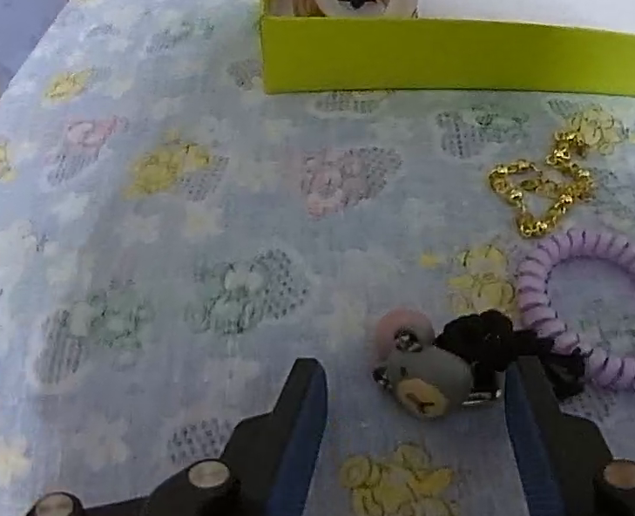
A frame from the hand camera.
Is it the point at [369, 102] or the flowered tablecloth near [143, 245] that's closer to the camera? Tell me briefly. the flowered tablecloth near [143, 245]
How far away does the point at [315, 421] sit from the point where this was shot, in m? Tell me briefly. The depth is 0.11 meters.
The point at [501, 31] — depth, in m? Tell me briefly. Looks like 0.18 meters.
What distance separates the point at [369, 102] from the flowered tablecloth near [143, 245], in m? Tell me briefly. About 0.10 meters.
